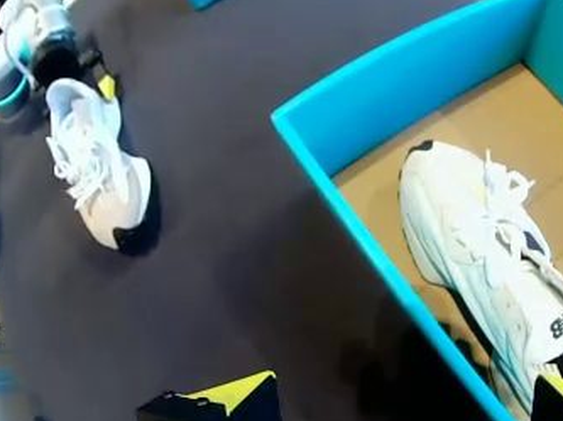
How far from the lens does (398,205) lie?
0.337 m

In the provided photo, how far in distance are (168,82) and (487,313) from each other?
20.06 inches

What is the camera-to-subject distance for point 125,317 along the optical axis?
414mm

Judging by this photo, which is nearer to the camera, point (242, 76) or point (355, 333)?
point (355, 333)

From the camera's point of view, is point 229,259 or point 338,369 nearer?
point 338,369

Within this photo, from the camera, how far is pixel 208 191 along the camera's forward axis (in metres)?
0.416

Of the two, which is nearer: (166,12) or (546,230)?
(546,230)

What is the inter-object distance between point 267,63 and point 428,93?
0.737 feet

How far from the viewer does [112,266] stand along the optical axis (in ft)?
1.445

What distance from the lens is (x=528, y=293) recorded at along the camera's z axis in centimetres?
18.8

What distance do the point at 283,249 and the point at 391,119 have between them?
0.553ft

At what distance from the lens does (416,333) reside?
30.0 cm

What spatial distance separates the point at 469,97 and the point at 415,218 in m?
0.179

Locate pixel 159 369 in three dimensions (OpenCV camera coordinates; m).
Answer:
(-0.158, 0.176, 0.380)

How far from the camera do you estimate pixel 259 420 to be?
9.1 centimetres

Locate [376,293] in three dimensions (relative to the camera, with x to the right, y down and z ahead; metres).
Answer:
(0.089, 0.079, 0.324)

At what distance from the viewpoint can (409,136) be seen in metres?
0.353
